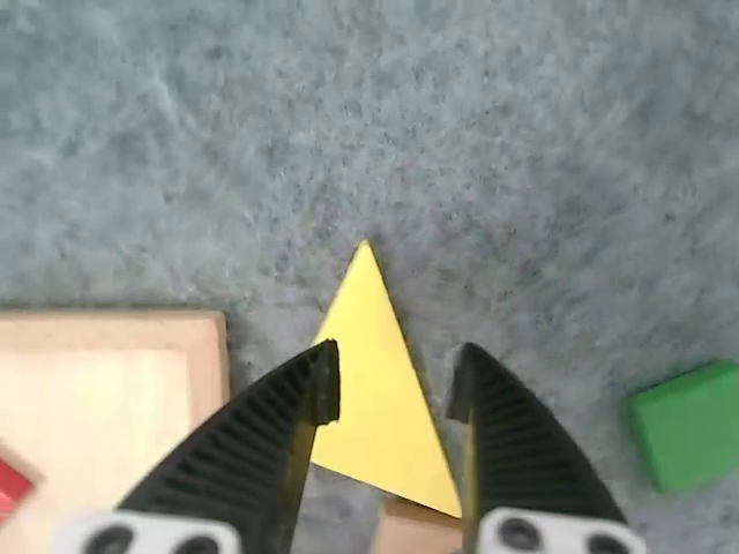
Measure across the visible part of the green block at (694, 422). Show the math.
Real size: about 3.7 cm
Edge pixels: (677, 376), (716, 478)
Size in the image = sqrt((716 - 677)^2 + (478 - 376)^2) = 109 px
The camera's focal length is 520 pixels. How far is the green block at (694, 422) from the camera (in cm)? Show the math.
Distance = focal length * real size / size in the image = 520 * 3.7 / 109 = 17.7 cm
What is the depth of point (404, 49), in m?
0.147
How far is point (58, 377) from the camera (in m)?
0.161
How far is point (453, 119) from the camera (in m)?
0.151
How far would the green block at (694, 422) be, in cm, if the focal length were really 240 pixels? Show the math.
Distance = focal length * real size / size in the image = 240 * 3.7 / 109 = 8.1 cm
